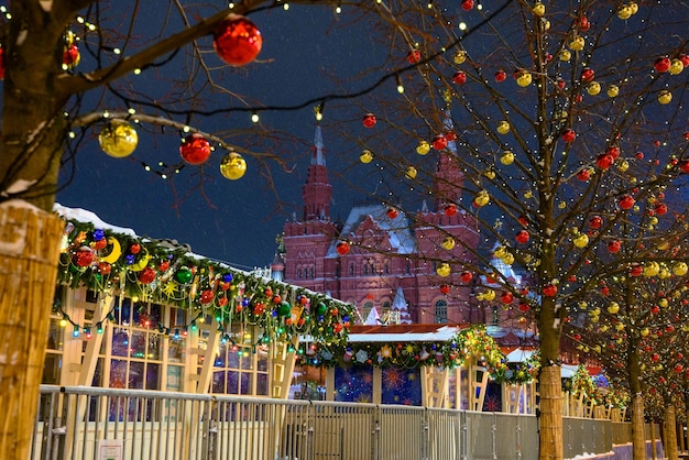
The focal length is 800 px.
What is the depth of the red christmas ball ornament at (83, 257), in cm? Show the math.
Edge pixels: (72, 256), (94, 256)
True size ≈ 23.6 cm
Size in the image = 94 - 72 = 22 px
Depth = focal length * true size / size in the image = 800 * 23.6 / 22 = 858.2 cm
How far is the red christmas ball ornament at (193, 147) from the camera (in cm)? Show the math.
Edge pixels: (179, 149), (211, 149)
True size ≈ 14.6 cm
Size in the image = 211 - 179 = 32 px
Depth = focal length * true size / size in the image = 800 * 14.6 / 32 = 365.0 cm
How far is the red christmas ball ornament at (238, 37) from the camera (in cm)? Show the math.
Edge pixels: (238, 15), (238, 66)
True size ≈ 19.5 cm
Size in the image = 66 - 15 = 51 px
Depth = focal length * true size / size in the image = 800 * 19.5 / 51 = 305.9 cm
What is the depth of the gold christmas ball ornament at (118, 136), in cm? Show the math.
Edge pixels: (98, 139), (138, 139)
True size ≈ 17.0 cm
Size in the image = 138 - 98 = 40 px
Depth = focal length * true size / size in the image = 800 * 17.0 / 40 = 340.0 cm
